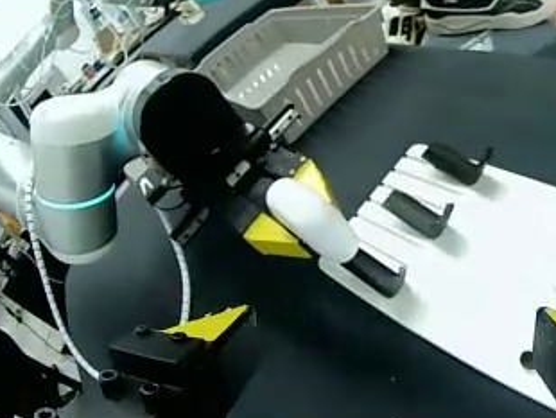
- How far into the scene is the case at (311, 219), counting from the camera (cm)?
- 18.8 cm
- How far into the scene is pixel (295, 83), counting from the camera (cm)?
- 45.8 cm
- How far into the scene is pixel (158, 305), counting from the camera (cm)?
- 45.6 cm
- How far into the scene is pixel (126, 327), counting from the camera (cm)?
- 47.1 cm
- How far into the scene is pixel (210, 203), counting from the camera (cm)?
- 27.1 cm
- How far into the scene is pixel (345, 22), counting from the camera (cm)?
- 56.0 cm
